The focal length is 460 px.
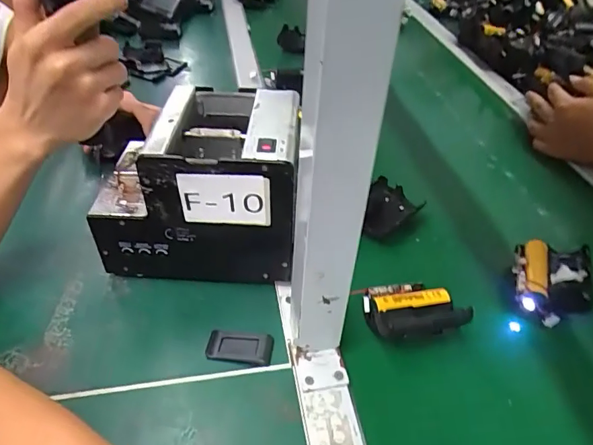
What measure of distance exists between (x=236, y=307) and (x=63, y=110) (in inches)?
8.88

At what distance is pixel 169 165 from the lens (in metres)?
0.36

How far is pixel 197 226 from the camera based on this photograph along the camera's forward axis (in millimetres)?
404

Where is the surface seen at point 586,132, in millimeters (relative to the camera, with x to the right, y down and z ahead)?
(396, -122, 630)

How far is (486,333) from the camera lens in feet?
1.48

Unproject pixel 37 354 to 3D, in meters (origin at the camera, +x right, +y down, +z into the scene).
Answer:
(-0.220, 0.113, 0.394)

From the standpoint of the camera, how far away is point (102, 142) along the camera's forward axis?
0.44 m

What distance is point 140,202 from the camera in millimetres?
414

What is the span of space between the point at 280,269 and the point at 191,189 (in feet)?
0.39

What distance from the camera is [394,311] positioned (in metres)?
0.42

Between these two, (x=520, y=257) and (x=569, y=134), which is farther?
(x=569, y=134)

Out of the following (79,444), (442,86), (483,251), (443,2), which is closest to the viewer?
(79,444)

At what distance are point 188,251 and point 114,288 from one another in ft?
0.29

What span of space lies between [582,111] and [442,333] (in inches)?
15.82

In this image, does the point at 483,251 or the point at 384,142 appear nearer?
the point at 384,142

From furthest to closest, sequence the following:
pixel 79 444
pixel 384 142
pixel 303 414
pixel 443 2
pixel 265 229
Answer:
pixel 443 2
pixel 384 142
pixel 265 229
pixel 303 414
pixel 79 444

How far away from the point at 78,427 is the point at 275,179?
22.3 centimetres

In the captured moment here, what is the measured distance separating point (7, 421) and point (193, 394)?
0.13 m

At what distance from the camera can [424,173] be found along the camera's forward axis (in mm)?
634

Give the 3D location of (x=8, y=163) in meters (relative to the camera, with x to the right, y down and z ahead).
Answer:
(-0.241, -0.049, 0.386)

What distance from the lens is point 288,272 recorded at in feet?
1.47

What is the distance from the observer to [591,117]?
23.84 inches

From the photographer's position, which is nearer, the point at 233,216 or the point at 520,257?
the point at 233,216
